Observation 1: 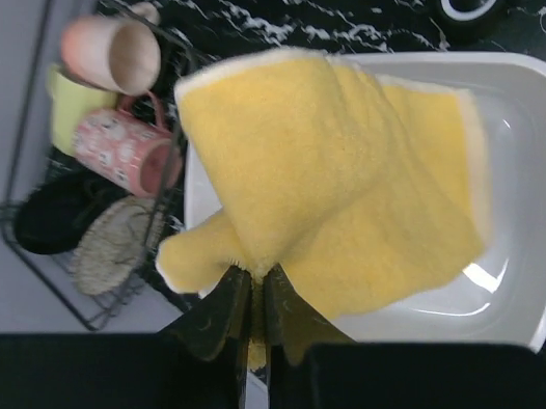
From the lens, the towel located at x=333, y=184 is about 157 mm away.
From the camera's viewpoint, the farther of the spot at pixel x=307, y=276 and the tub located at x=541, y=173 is the tub located at x=541, y=173.
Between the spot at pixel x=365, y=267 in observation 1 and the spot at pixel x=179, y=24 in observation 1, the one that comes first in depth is the spot at pixel x=365, y=267 in observation 1.
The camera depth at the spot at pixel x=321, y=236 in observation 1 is 157 mm.
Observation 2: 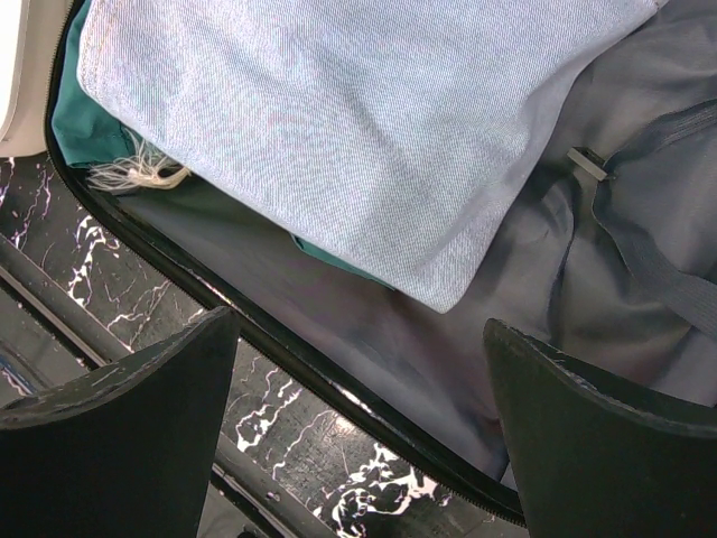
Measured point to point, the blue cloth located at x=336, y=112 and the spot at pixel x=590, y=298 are 190 mm apart.
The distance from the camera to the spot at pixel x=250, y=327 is 240 mm.
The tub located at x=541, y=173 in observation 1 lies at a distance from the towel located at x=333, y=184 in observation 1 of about 305 mm.
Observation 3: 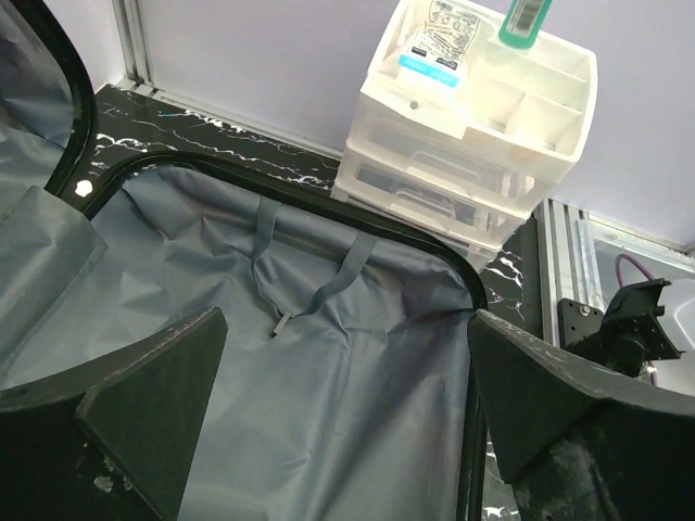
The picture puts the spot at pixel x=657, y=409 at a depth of 63 mm.
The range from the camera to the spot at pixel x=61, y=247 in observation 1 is 574 mm.
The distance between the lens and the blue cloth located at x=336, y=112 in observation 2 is 228 mm.
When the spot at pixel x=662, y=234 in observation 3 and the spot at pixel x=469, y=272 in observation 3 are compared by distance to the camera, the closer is the spot at pixel x=469, y=272 in observation 3.
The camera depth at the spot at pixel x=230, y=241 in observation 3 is 499 mm.
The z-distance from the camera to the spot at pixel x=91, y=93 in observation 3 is 388 mm.
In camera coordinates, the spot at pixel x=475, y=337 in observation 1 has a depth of 401 mm.
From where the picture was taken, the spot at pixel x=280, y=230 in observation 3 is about 486 mm away.
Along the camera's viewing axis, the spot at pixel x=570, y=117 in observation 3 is 446 mm out.
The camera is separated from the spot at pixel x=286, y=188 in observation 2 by 245 mm.
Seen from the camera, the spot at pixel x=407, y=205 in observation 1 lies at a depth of 187 mm.
